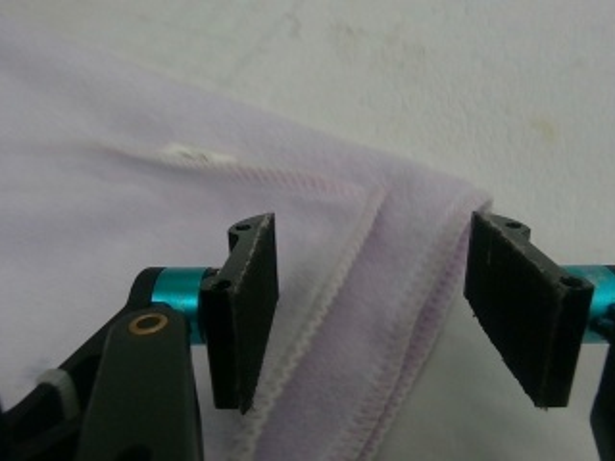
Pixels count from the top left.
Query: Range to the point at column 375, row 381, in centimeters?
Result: Estimated at 9.1 cm.
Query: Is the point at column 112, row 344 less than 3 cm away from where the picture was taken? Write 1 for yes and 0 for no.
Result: 0
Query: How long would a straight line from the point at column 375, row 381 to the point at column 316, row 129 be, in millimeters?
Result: Close to 98 mm.
